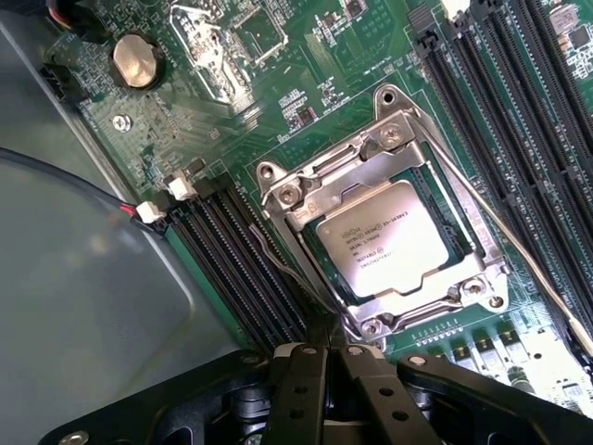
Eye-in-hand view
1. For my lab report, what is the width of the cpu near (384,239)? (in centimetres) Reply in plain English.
A grasp on the cpu near (384,239) requires a jaw opening of about 4.3 centimetres.
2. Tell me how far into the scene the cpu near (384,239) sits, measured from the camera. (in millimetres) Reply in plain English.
Measured from the camera, the cpu near (384,239) is 146 millimetres away.
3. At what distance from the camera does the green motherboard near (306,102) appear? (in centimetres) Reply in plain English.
Looking through the camera, the green motherboard near (306,102) is about 14.4 centimetres away.
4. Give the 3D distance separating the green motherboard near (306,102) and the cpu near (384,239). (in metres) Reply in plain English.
The segment joining the green motherboard near (306,102) and the cpu near (384,239) has a length of 0.063 metres.
